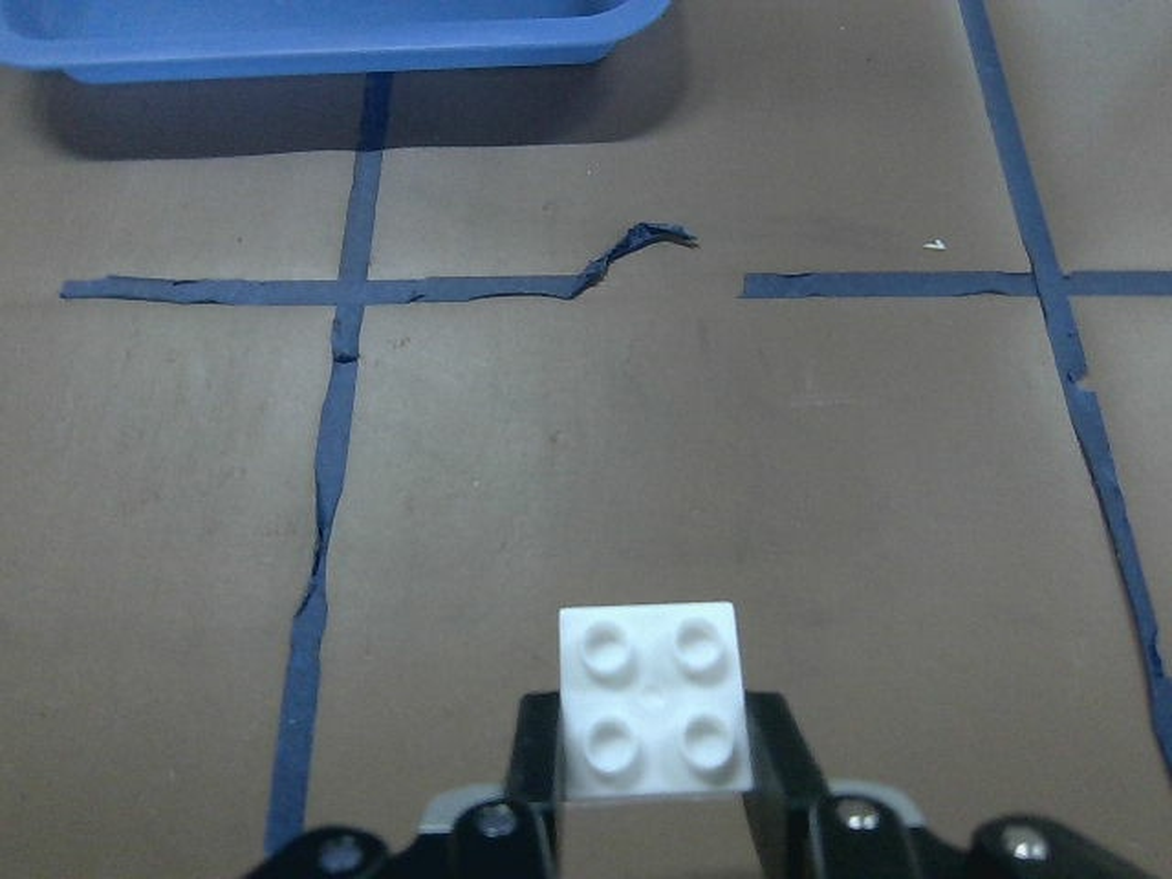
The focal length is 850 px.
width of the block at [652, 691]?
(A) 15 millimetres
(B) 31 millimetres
B
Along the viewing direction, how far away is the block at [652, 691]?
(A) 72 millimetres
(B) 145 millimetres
B
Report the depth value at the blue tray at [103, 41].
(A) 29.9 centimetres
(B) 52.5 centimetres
A
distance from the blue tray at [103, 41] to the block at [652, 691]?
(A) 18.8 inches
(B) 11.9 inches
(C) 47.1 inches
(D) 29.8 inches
B
